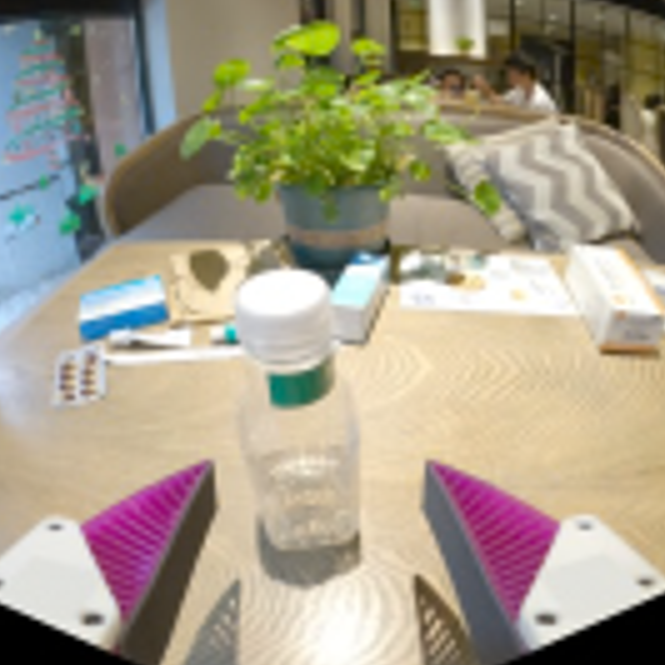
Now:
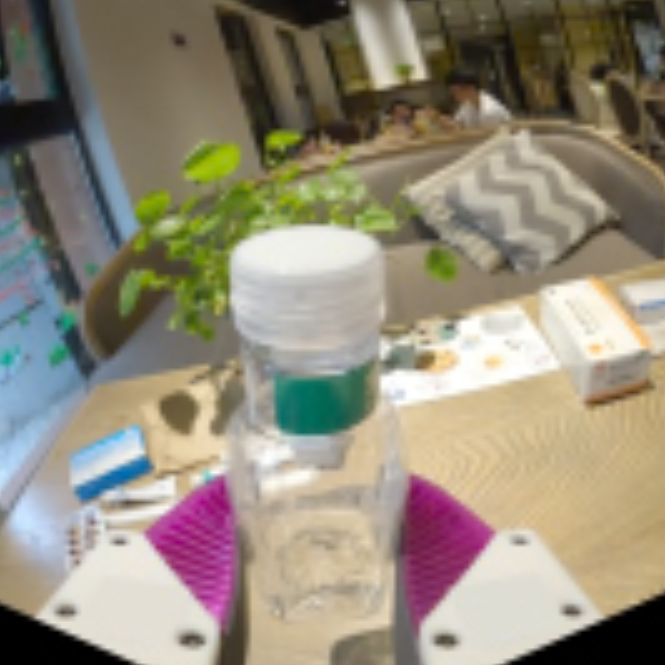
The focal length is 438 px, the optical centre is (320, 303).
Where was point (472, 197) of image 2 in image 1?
[509, 169]
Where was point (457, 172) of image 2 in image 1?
[500, 142]
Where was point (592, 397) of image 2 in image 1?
[606, 345]
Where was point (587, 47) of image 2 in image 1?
[647, 77]
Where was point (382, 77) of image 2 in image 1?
[441, 45]
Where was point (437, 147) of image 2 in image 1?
[486, 116]
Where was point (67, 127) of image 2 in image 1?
[129, 11]
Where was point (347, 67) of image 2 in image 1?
[407, 26]
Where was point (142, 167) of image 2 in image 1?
[192, 65]
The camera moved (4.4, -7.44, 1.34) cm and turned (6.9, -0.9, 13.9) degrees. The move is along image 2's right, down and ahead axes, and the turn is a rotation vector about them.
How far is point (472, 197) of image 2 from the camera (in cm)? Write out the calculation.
In image 1: (509, 169)
Lens distortion: too large to triangulate
Depth ≈ 116.8 cm
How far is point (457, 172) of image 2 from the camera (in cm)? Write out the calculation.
In image 1: (500, 142)
Lens distortion: too large to triangulate
Depth ≈ 128.0 cm
